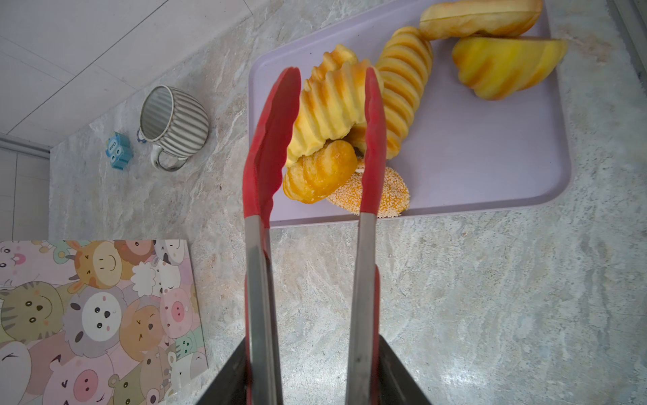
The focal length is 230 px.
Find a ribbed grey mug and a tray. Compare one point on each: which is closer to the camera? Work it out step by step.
Ribbed grey mug: pixel (174, 121), depth: about 34.7 cm
Tray: pixel (484, 155), depth: about 25.5 cm
Depths: 25.5 < 34.7
Closer: tray
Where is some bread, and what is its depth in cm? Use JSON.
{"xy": [468, 17], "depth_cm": 20.0}
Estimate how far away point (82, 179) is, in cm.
56.7
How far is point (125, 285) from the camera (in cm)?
29.6
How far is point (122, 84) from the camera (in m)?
0.52
